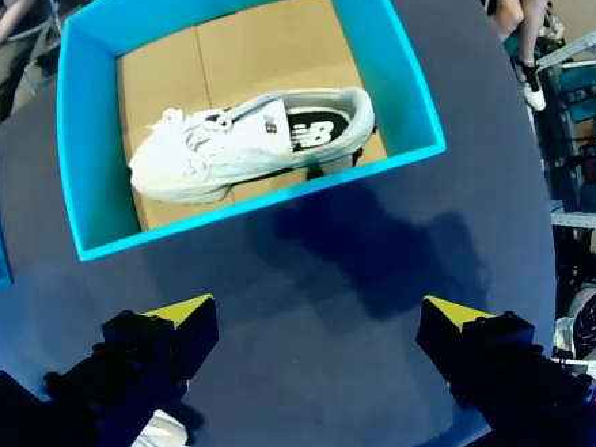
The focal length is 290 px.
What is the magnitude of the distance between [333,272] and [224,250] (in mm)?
147

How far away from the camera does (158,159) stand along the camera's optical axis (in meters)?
0.283

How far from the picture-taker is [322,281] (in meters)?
0.378

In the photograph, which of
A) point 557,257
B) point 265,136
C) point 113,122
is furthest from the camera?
point 557,257

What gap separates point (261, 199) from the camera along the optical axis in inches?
8.85

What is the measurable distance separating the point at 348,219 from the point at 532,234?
0.356m

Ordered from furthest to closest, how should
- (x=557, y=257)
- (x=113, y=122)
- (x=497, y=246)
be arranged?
(x=557, y=257), (x=497, y=246), (x=113, y=122)

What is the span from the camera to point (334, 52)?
34.7 cm

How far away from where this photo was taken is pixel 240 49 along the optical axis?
1.123 feet

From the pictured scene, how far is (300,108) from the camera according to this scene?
301mm

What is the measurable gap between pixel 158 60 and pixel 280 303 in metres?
0.394

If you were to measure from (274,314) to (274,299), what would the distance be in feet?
0.073

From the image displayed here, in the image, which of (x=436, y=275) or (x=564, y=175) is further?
(x=564, y=175)

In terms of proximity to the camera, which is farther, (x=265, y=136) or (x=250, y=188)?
(x=250, y=188)

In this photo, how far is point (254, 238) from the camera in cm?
37.0

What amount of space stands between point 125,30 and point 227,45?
0.159 metres

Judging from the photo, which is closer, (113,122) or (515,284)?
(113,122)

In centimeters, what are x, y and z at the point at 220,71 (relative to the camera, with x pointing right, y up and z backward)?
(-11.1, 20.6, -34.5)

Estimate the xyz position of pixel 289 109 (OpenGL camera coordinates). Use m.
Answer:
(-0.010, 0.126, -0.300)

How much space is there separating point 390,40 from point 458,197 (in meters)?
0.251

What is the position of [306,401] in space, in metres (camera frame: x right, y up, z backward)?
(0.008, -0.286, -0.395)

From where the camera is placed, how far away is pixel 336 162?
13.04 inches

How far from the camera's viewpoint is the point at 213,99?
0.349 meters
